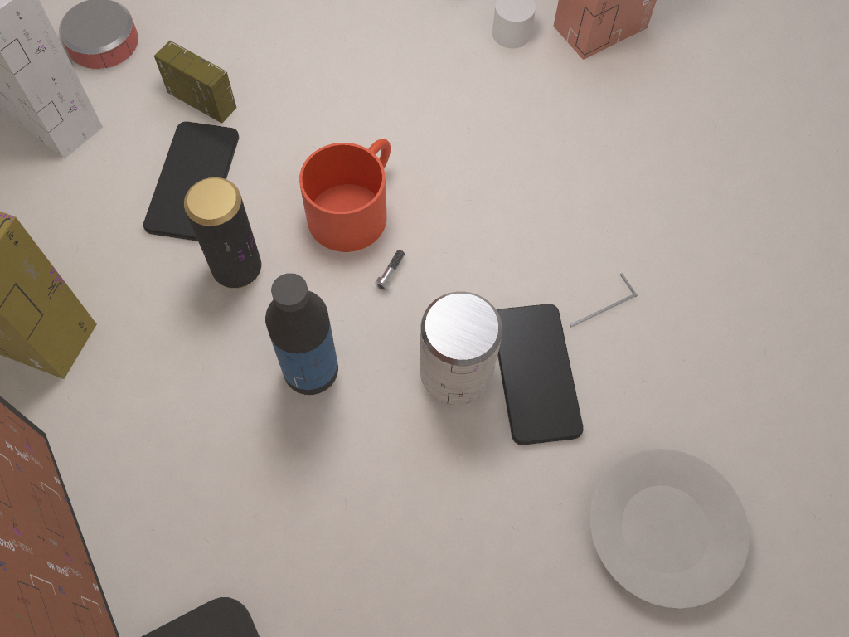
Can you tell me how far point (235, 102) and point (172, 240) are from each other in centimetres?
18.6

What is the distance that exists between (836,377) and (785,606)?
0.241 m

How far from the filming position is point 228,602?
2.576 feet

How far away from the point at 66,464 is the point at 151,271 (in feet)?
0.711

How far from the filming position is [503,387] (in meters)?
0.883

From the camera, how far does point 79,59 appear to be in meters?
1.038

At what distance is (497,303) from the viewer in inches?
36.53

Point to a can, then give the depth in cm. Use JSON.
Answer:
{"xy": [223, 231], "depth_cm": 82.6}

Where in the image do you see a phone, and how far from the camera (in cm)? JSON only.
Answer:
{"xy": [183, 170], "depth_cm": 98.4}

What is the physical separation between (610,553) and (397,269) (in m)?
0.361

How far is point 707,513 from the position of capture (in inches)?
32.70

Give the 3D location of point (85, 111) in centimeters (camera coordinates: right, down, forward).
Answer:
(-37.6, -23.0, 97.9)

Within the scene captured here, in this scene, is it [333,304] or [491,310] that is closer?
[491,310]

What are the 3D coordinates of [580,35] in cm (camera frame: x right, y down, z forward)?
(18.6, -33.6, 104.8)

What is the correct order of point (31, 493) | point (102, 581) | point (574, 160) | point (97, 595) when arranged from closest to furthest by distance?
1. point (31, 493)
2. point (97, 595)
3. point (102, 581)
4. point (574, 160)

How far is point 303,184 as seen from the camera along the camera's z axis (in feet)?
3.000

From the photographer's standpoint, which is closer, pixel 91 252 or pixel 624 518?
pixel 624 518

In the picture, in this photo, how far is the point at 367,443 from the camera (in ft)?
2.823

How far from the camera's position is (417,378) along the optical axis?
35.04 inches
